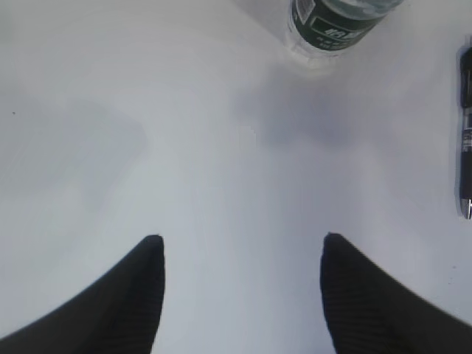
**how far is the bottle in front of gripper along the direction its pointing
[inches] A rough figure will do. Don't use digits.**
five inches

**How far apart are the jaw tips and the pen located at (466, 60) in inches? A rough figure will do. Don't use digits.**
ten inches

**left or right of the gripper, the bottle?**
right

